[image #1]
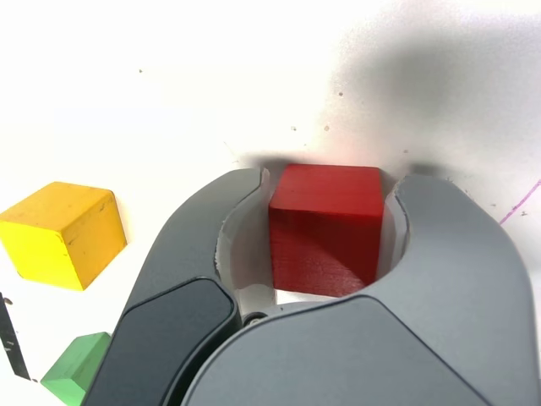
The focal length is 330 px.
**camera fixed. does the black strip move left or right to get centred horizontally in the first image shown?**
right

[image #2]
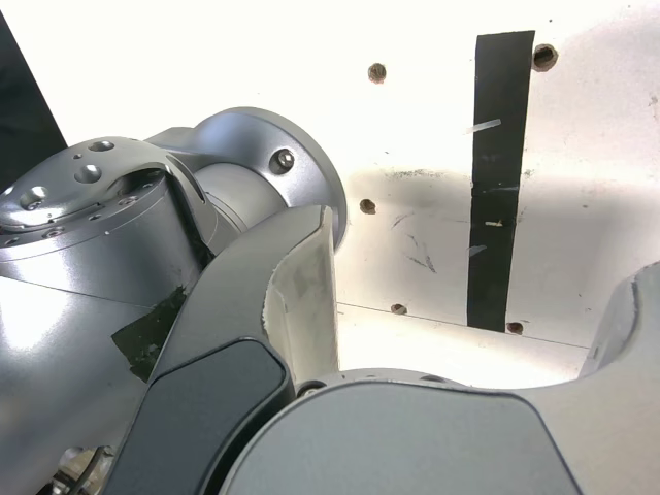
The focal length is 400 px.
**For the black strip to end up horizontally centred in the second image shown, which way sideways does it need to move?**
left

